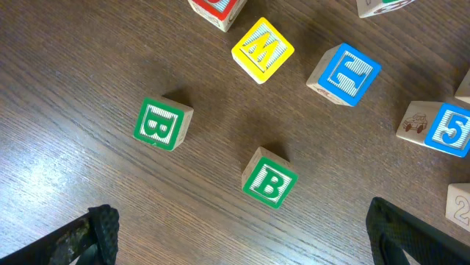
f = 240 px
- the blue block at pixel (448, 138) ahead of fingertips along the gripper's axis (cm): 6.8
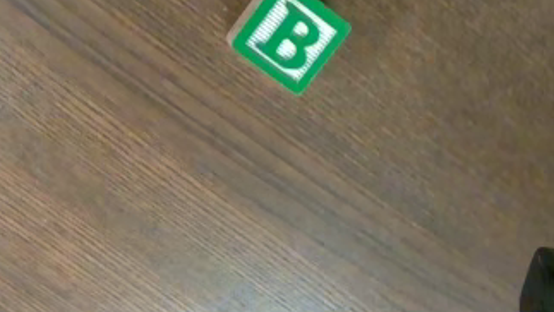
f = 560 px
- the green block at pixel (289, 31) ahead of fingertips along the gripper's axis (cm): 10.7
